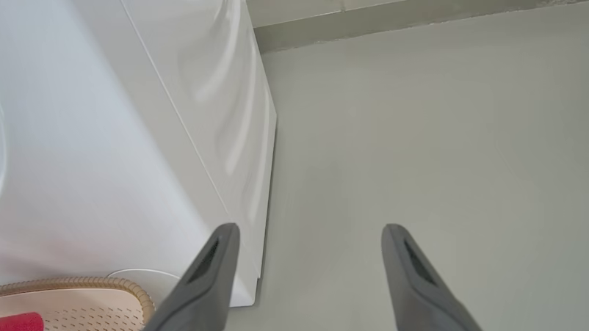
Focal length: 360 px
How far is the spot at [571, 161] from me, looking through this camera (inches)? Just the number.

22.3

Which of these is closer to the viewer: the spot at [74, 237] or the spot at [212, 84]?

spot at [74, 237]

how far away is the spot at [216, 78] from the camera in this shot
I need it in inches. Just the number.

17.3

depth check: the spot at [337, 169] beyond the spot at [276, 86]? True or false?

false

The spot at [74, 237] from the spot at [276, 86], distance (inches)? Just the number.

26.1

